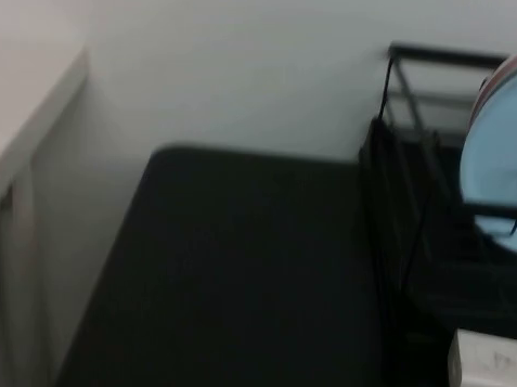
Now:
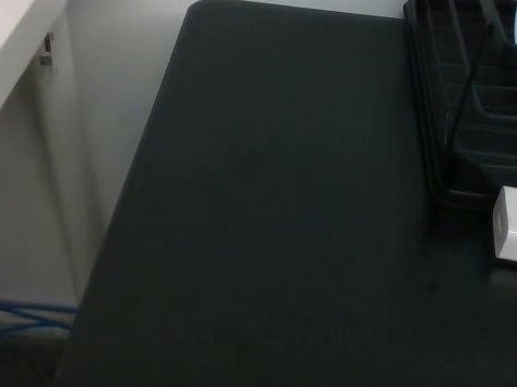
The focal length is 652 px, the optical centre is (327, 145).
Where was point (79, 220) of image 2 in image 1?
[24, 368]
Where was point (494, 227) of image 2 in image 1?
[449, 371]
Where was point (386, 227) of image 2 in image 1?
[344, 374]
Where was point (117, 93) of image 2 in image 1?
[75, 235]
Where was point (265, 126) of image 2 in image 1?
[225, 270]
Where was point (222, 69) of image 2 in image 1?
[184, 214]
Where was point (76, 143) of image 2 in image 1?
[28, 286]
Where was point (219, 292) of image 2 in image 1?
out of view
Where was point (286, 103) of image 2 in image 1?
[246, 247]
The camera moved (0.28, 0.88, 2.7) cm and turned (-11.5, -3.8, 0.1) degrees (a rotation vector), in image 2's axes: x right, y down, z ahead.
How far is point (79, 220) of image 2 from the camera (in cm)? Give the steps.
In image 1: (24, 368)
Lens distortion: small
With the camera's turn undone = (24, 368) rotated by (11.5, 3.8, -0.1) degrees = (88, 226)
Parallax in x = 88 - 79 = 9 px, too small to triangulate
Estimated depth: about 86.4 cm
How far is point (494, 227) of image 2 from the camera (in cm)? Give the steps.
In image 1: (449, 371)
Lens distortion: small
With the camera's turn undone = (449, 371) rotated by (11.5, 3.8, -0.1) degrees = (488, 234)
Parallax in y = 234 - 227 = 7 px, too small to triangulate
Estimated depth: about 45.3 cm
